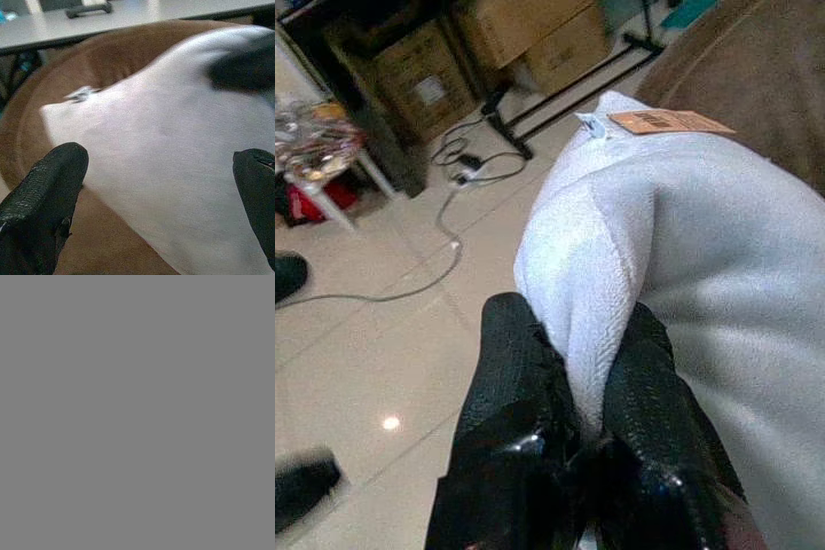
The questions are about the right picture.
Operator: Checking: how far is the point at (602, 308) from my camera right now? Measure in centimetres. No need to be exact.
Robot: Approximately 7 centimetres.
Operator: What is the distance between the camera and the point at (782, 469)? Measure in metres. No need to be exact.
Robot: About 0.09 metres.
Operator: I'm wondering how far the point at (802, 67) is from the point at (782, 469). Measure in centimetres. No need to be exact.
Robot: The distance is about 52 centimetres.
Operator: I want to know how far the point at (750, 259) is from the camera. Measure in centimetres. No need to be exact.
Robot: About 9 centimetres.
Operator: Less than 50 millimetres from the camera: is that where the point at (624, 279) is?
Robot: no
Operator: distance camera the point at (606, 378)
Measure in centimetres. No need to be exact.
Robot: The point at (606, 378) sits about 7 centimetres away.
